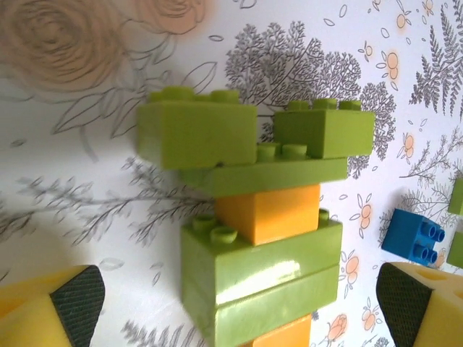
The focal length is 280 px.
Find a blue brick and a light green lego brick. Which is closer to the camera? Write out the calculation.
Blue brick: pixel (412, 236), depth ~ 18.8 cm
Light green lego brick: pixel (189, 130), depth ~ 8.0 cm
Compare the depths: 8.0 < 18.8
Answer: light green lego brick
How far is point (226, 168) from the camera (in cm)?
8.9
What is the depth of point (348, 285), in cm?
18.8
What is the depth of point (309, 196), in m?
0.110
